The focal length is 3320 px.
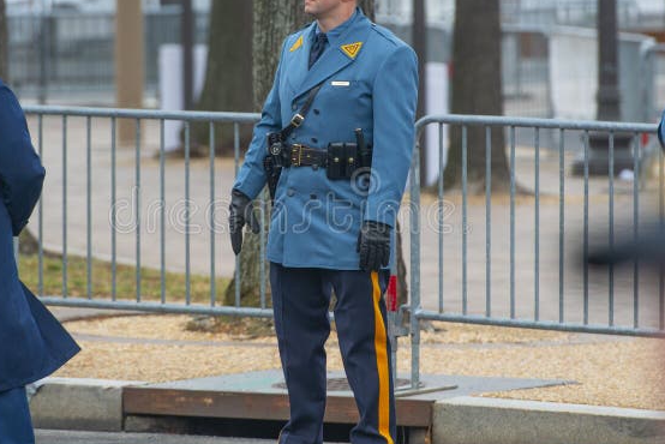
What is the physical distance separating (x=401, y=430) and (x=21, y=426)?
2.72m

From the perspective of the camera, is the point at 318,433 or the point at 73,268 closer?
the point at 318,433

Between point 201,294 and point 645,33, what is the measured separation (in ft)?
80.8

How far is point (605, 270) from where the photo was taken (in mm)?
1847

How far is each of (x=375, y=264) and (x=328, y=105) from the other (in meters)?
0.63

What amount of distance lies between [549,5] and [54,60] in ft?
30.3

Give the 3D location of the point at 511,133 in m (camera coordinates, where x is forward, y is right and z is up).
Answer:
(14.66, 0.79, 0.39)

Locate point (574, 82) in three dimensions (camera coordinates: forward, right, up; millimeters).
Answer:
(36902, 2684, 1552)

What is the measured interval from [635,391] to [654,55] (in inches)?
734

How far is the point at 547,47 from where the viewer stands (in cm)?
4018

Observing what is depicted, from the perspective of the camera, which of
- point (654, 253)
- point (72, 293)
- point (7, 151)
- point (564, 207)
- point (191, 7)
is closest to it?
point (654, 253)

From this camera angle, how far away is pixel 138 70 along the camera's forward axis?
36.7m

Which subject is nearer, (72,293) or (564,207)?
(564,207)

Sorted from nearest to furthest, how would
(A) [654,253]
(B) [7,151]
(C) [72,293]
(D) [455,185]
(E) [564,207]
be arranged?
(A) [654,253]
(B) [7,151]
(E) [564,207]
(C) [72,293]
(D) [455,185]

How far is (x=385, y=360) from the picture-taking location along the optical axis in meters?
12.0

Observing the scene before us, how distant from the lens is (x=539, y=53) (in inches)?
1634

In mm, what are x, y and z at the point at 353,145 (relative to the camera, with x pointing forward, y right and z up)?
(11852, 75, 272)

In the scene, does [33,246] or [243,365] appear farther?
[33,246]

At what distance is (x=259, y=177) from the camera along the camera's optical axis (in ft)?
40.7

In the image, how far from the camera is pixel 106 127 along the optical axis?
125 feet

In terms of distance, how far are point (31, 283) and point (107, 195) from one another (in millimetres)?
5977

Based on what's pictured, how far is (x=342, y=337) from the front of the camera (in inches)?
472

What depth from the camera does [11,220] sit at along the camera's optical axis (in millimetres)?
12080
